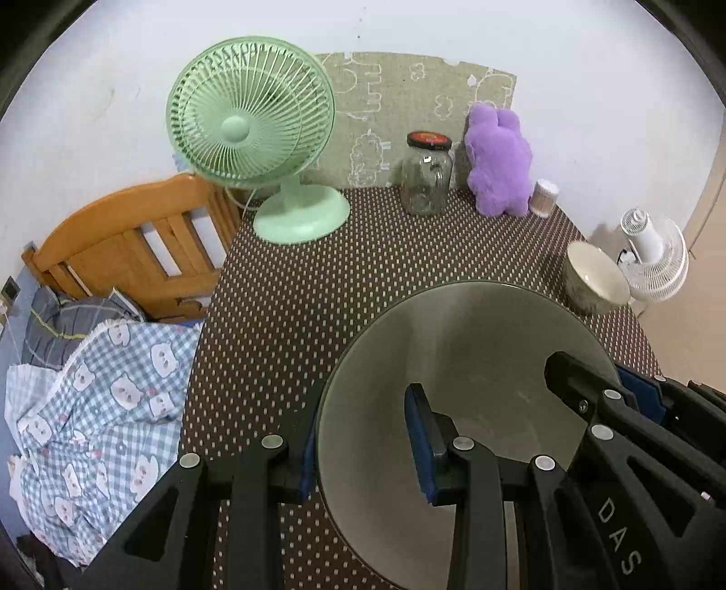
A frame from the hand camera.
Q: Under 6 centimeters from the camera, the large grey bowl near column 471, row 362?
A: no
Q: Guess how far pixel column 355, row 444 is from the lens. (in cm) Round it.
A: approx. 9 centimeters
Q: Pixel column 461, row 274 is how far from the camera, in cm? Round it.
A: approx. 37 centimeters
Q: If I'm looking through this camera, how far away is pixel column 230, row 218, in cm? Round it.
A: approx. 50 centimeters
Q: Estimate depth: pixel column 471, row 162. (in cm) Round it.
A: approx. 43 centimeters
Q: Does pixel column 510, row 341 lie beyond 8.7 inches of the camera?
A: no
